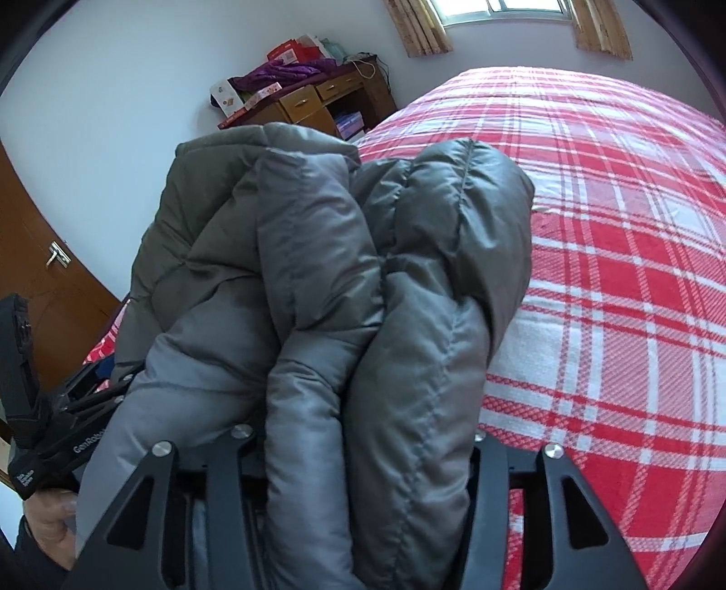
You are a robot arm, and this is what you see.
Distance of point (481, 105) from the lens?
About 16.0 in.
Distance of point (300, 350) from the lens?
About 3.4 in.
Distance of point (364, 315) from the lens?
About 3.5 in.
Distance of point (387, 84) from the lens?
About 61.9 in.
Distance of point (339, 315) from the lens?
About 3.5 in.
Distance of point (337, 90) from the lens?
About 58.2 in.
